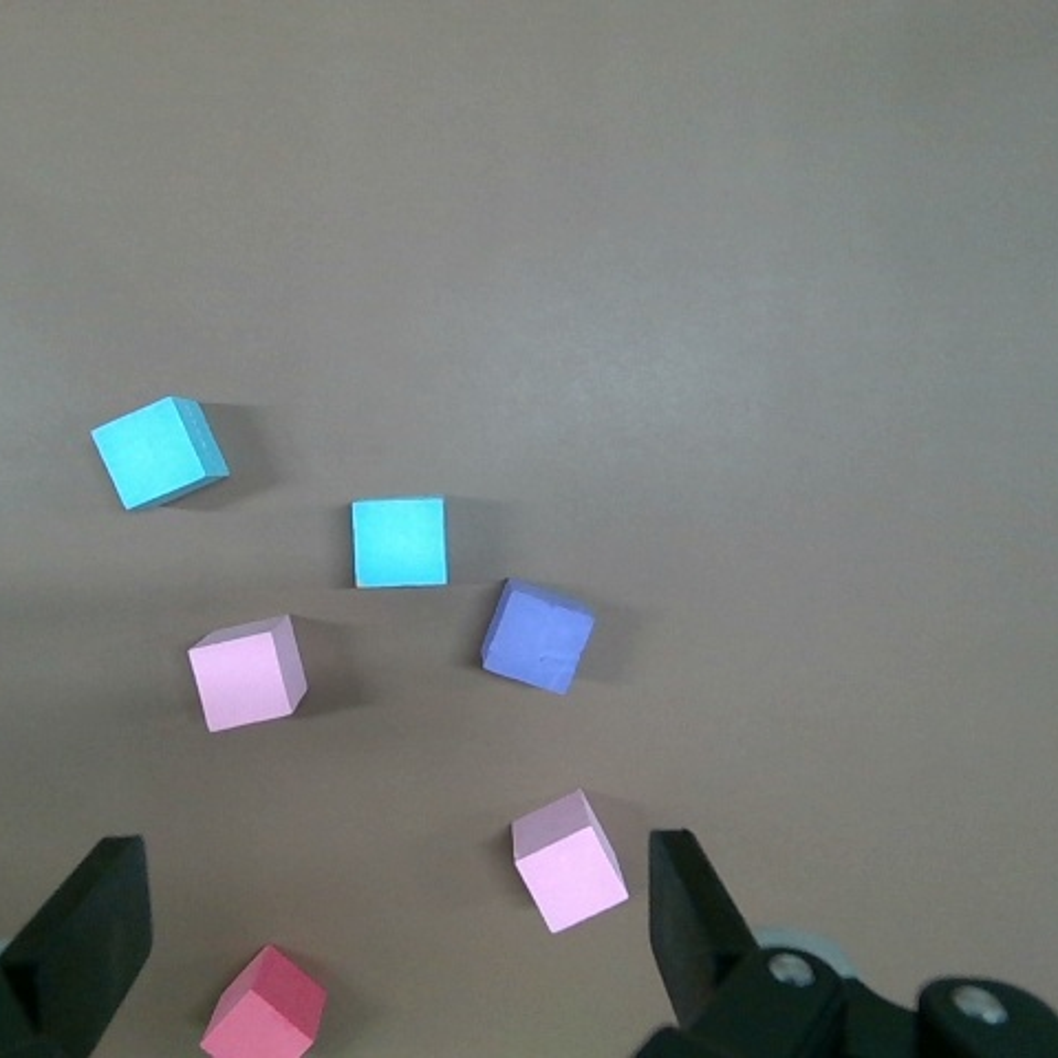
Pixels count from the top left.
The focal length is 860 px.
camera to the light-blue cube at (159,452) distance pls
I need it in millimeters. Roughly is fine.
570 mm
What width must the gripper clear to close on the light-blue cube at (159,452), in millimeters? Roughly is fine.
72 mm
